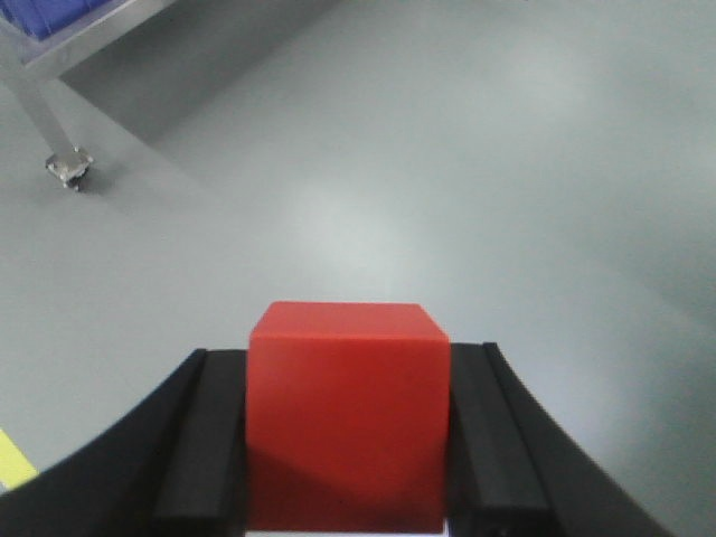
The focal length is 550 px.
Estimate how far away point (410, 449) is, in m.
0.097
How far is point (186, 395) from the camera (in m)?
0.095
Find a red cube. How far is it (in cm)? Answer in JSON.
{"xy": [349, 379], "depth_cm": 9.5}
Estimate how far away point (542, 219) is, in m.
1.300
